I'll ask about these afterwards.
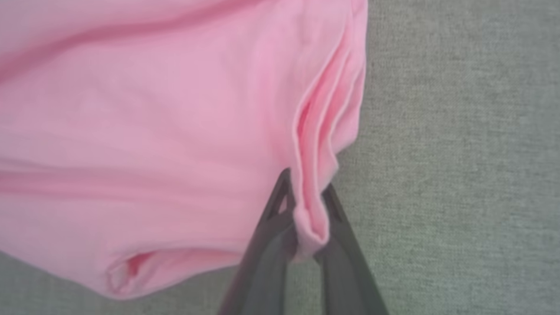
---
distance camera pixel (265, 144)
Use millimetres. 122 mm.
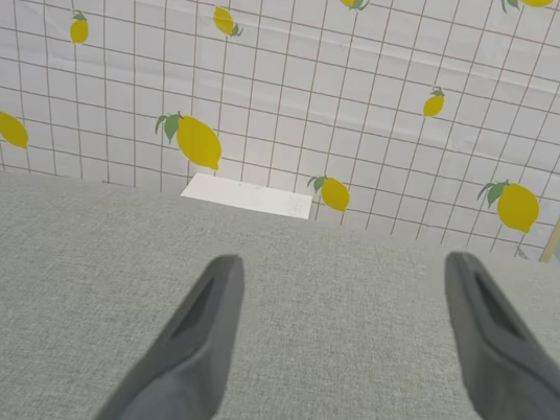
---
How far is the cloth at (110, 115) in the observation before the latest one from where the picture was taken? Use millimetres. 140 mm.
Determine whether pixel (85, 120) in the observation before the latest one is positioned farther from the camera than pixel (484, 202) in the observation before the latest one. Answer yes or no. Yes.
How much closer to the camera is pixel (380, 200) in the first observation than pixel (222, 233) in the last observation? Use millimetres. 261 mm.
